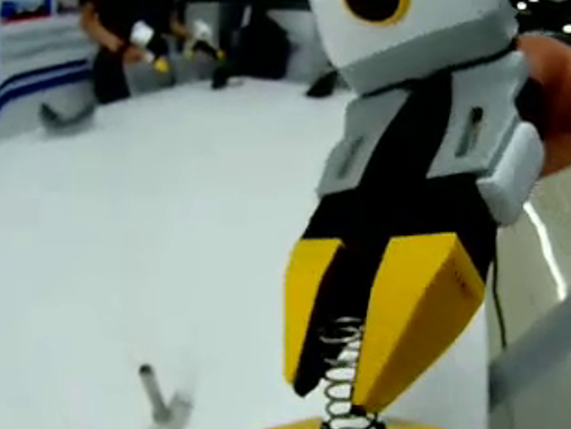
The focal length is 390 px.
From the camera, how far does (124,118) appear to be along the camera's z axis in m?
1.065

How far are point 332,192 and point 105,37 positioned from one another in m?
1.420

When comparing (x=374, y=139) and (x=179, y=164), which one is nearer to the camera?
(x=374, y=139)

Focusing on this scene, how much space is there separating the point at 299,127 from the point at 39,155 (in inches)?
26.17

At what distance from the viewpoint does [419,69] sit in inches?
5.59

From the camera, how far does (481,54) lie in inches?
4.84

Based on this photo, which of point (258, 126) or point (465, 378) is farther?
point (258, 126)

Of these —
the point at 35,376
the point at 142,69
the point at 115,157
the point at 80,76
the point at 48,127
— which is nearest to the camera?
the point at 35,376

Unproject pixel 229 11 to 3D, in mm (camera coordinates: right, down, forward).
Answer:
(-535, -1746, 3055)

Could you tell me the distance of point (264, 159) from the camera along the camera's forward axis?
789mm

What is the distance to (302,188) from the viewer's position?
66.5 centimetres

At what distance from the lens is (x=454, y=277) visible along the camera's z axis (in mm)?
87

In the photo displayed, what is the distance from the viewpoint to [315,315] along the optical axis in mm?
106

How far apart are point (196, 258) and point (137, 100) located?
1.044m

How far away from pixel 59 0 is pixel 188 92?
1.388 metres

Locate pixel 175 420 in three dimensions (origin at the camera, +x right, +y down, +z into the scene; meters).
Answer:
(-0.090, 0.155, 0.264)

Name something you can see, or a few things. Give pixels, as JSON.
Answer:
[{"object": "small coiled steel spring", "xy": [347, 404]}]

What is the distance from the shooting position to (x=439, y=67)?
0.137 m
